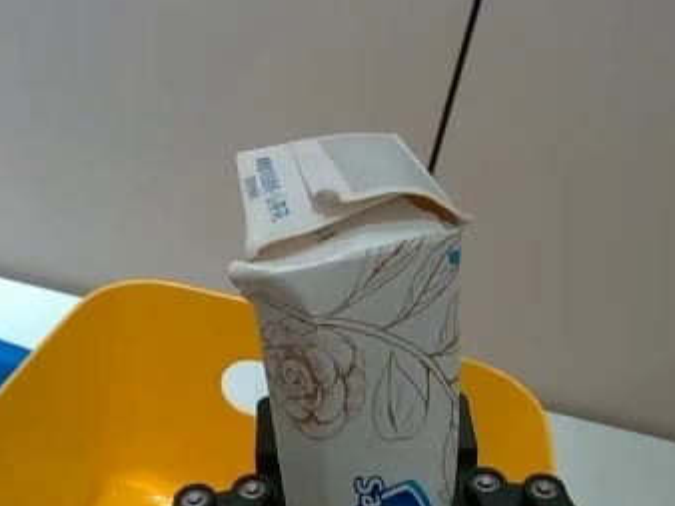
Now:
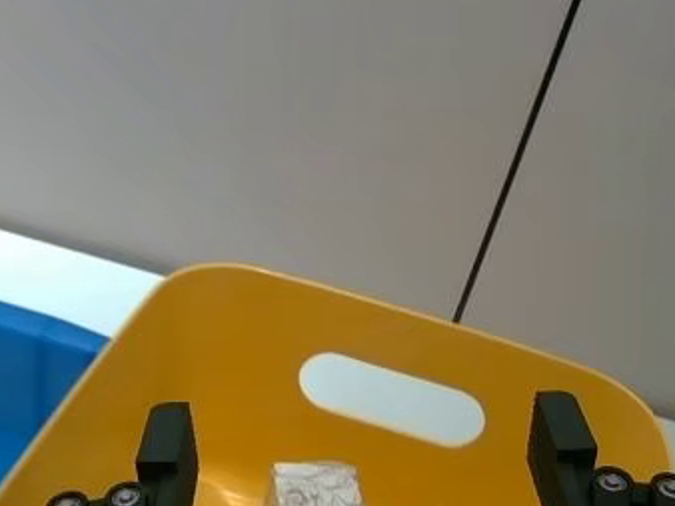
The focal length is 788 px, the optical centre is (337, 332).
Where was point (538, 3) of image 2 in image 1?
[431, 37]
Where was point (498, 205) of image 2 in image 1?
hidden
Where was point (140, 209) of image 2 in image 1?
[76, 237]
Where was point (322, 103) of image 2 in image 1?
[242, 132]
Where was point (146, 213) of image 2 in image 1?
[82, 240]
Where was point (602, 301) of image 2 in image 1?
[512, 308]
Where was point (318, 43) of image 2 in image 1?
[234, 77]
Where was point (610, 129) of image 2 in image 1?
[505, 149]
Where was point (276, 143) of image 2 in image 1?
[201, 170]
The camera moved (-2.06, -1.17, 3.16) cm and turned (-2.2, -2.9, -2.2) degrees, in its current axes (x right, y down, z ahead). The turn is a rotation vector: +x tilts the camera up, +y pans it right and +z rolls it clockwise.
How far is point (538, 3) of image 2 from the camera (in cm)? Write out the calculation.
In image 1: (431, 37)
Lens distortion: small
Corrected for the turn = (431, 37) rotated by (2.2, 2.9, 2.2) degrees = (486, 4)
Shift in x = 486 - 538 = -52 px
Pixels from centre = 486 - 337 = 149 px
Depth = (focal length * move right - pixels from centre * move ahead) / shift = (788 * (-2.06) - 149 * 3.16) / (-52) = (-1623.28 - 470.84) / (-52) = -2094.12 / (-52) = 40.3 cm
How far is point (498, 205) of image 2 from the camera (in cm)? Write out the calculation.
In image 1: hidden, so can't triangulate
Depth ~ 46.4 cm
